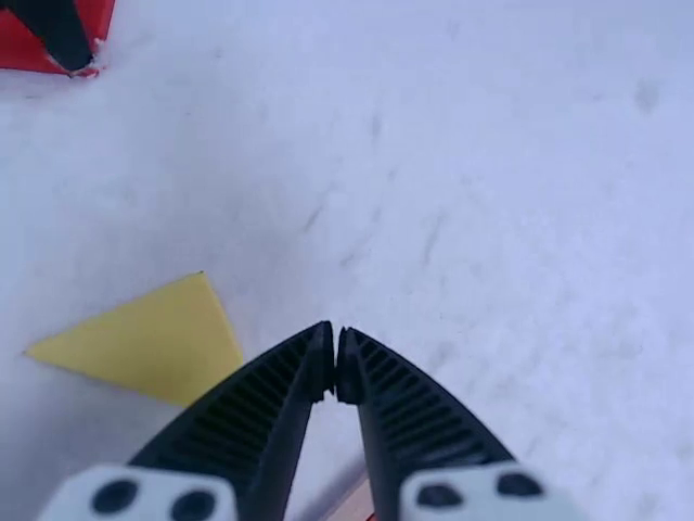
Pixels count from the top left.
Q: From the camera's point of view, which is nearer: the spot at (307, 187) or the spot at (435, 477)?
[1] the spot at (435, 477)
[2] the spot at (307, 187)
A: 1
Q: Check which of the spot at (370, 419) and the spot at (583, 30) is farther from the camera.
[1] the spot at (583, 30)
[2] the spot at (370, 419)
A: 1
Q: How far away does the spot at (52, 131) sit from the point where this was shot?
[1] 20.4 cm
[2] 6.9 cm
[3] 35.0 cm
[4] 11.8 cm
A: 1
